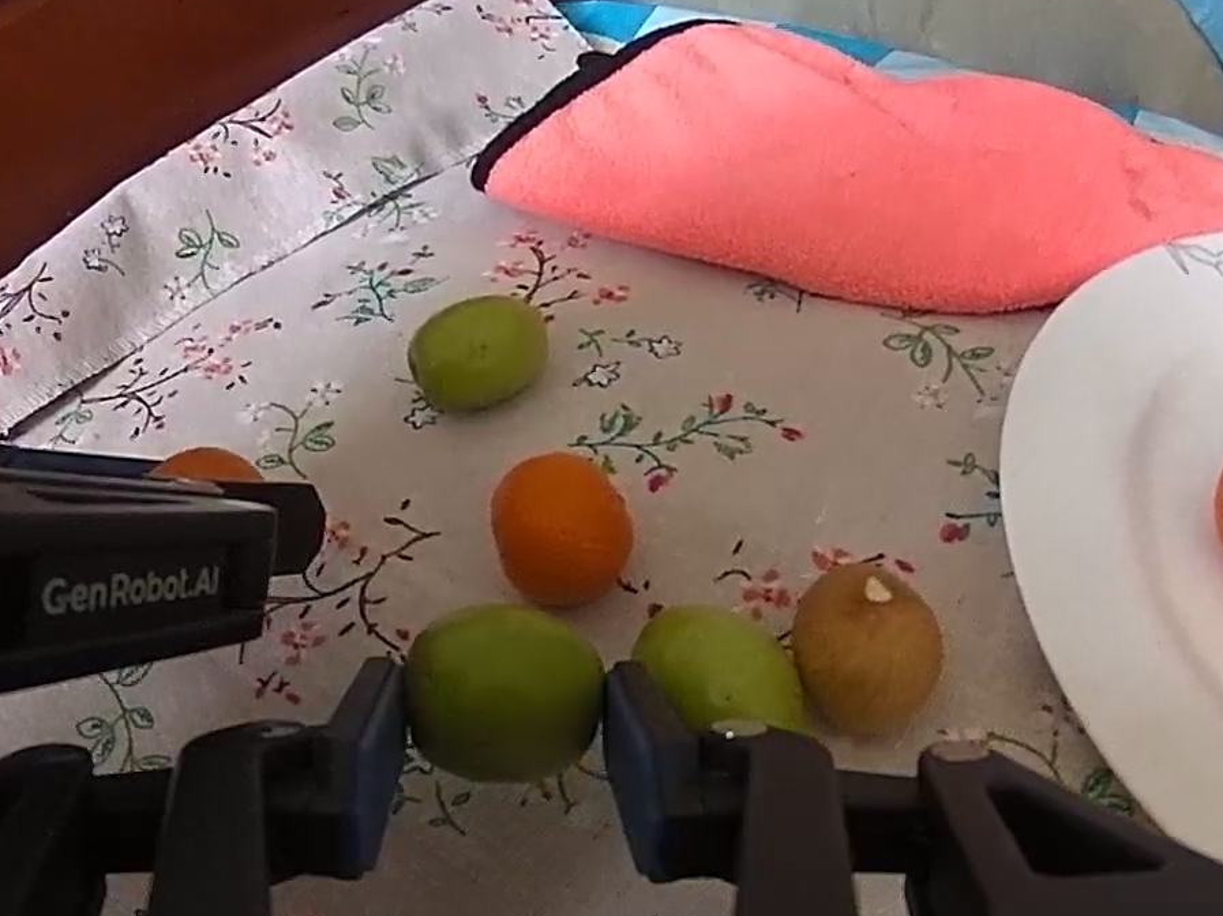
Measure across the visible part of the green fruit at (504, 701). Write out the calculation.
Actual size ≈ 2.4 cm
Edges: (504, 605), (504, 781)
Size in the image = 781 - 605 = 176 px
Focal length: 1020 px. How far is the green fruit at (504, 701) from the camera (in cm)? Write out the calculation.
Depth = focal length · actual size / size in the image = 1020 · 2.4 / 176 = 13.9 cm
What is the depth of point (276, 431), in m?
0.279
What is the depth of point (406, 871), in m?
0.181
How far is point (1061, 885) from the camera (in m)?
0.061
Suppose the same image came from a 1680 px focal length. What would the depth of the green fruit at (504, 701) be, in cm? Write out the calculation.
Depth = focal length · actual size / size in the image = 1680 · 2.4 / 176 = 22.9 cm
